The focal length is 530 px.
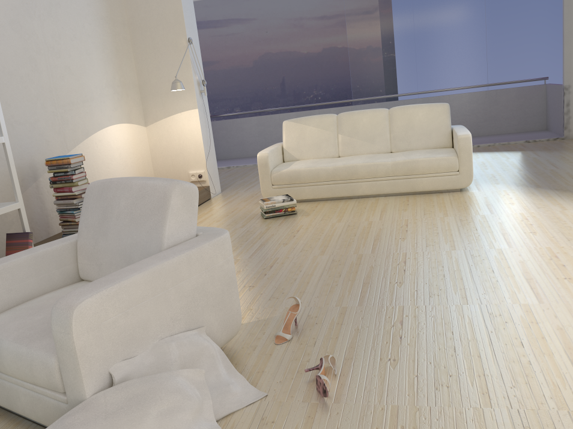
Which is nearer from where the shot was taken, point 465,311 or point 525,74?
point 465,311

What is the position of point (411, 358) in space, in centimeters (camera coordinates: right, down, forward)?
(53, 61, 227)

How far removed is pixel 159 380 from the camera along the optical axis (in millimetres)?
1846

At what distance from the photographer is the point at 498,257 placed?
10.9 ft

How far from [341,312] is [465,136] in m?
3.01

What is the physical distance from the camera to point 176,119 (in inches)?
250

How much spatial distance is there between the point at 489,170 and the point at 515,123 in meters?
2.22

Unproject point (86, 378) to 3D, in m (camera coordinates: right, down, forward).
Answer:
(-0.67, 0.55, 1.79)

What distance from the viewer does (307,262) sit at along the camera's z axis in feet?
12.1

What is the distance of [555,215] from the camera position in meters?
4.08

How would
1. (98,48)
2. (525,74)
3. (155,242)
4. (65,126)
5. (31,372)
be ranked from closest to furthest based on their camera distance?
(31,372) < (155,242) < (65,126) < (98,48) < (525,74)

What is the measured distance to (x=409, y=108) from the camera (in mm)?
5811

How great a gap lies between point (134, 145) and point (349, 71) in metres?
9.45

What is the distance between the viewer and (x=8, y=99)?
429 cm

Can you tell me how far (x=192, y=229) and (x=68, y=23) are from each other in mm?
3730

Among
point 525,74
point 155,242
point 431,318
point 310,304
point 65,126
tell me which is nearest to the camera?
point 155,242

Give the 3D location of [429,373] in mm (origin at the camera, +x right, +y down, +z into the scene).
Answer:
(573, 637, 2140)

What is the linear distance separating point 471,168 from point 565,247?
1907 millimetres

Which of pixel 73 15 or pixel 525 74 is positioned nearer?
pixel 73 15

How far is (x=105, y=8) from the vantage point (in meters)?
5.75

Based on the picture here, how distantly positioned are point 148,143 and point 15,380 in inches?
187

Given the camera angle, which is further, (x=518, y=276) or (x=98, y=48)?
(x=98, y=48)

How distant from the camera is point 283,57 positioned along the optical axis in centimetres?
1350
